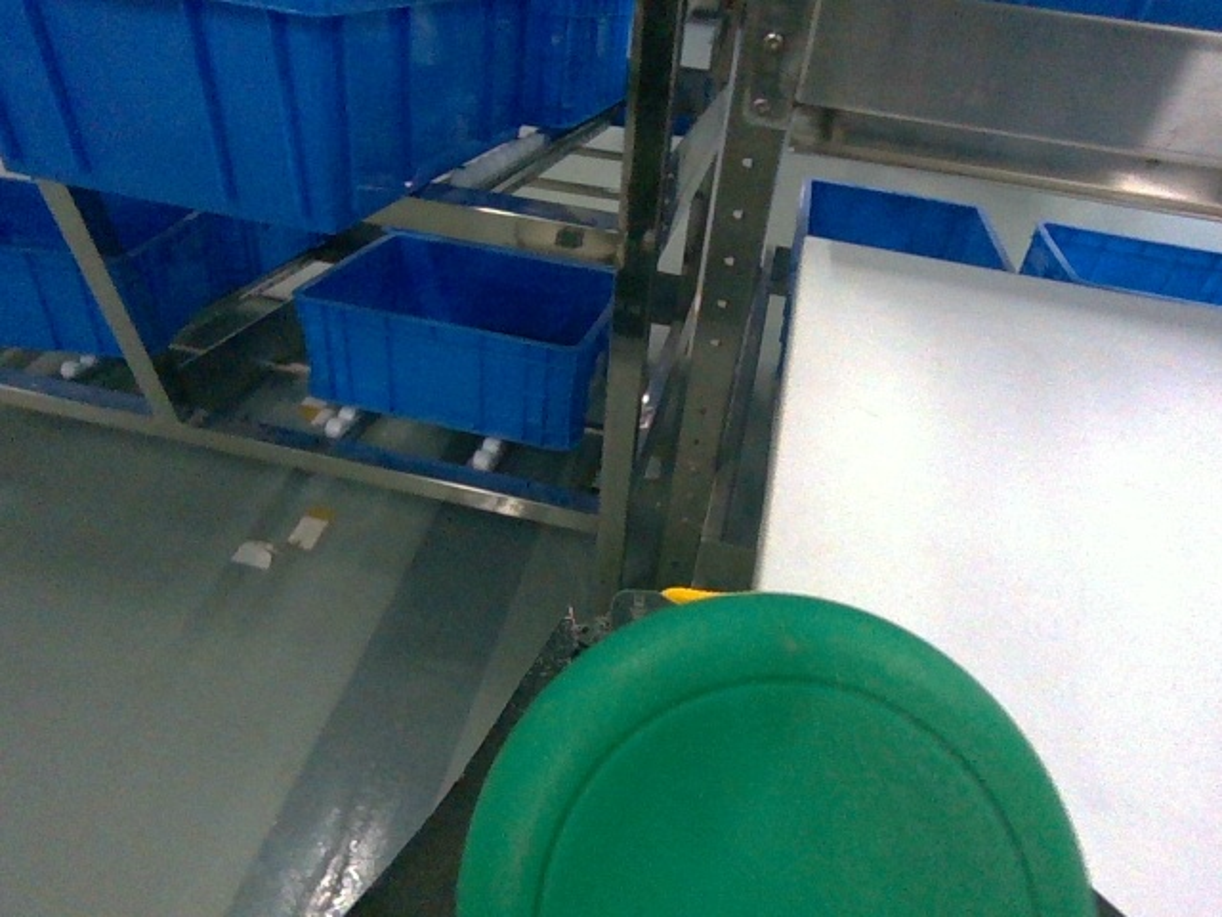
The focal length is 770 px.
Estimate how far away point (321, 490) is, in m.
1.41
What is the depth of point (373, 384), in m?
1.14
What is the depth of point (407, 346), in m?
1.08
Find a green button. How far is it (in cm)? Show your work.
Location: (774, 776)
Edge pixels: (501, 754), (1035, 754)
Size in the image = 1035 - 501 = 534 px
True size: about 5.2 cm
Depth = focal length * true size / size in the image = 770 * 5.2 / 534 = 7.5 cm
